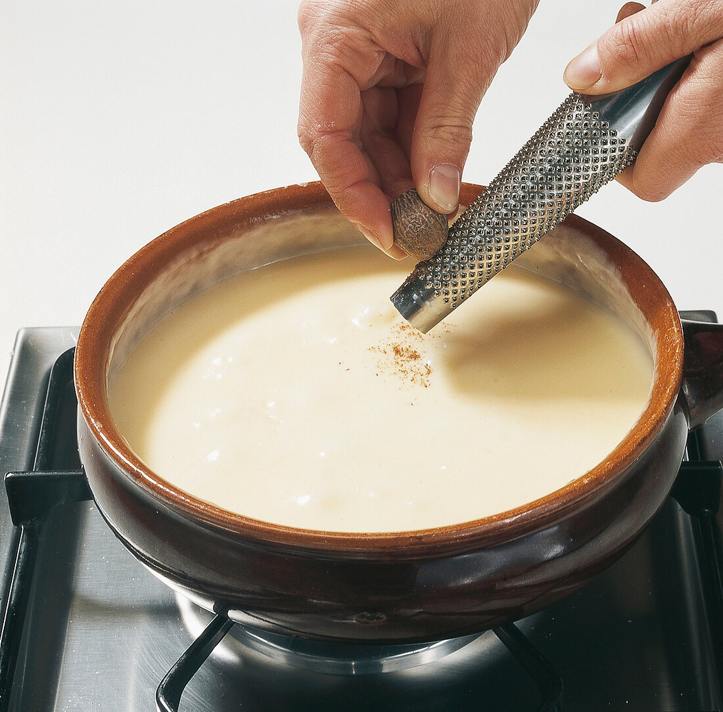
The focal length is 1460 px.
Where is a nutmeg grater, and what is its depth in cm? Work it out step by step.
Location: (536, 192)
Edge pixels: (402, 315), (688, 57)
Apparent size = √((688 - 402)² + (315 - 57)²) = 385 px
Physical size ≈ 14.0 cm
Depth = focal length · physical size / apparent size = 1460 · 14.0 / 385 = 53.1 cm
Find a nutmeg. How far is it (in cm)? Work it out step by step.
Location: (418, 225)
Edge pixels: (399, 195), (433, 253)
Apparent size = √((433 - 399)² + (253 - 195)²) = 67 px
Physical size ≈ 2.5 cm
Depth = focal length · physical size / apparent size = 1460 · 2.5 / 67 = 54.5 cm
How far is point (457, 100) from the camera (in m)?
0.533
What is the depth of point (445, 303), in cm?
53.8
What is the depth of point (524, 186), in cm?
52.7
